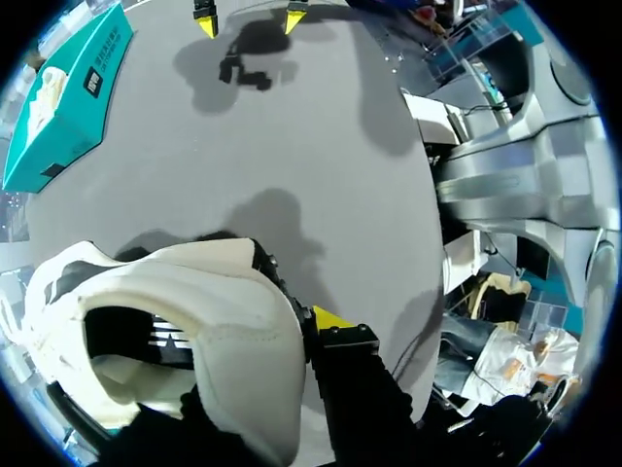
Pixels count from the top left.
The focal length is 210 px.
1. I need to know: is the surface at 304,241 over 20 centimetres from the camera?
yes
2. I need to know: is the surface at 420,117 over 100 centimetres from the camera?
no
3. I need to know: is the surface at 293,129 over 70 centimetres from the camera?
no
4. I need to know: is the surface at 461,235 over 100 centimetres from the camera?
no
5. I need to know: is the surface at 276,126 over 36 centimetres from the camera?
no
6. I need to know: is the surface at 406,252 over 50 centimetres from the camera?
no
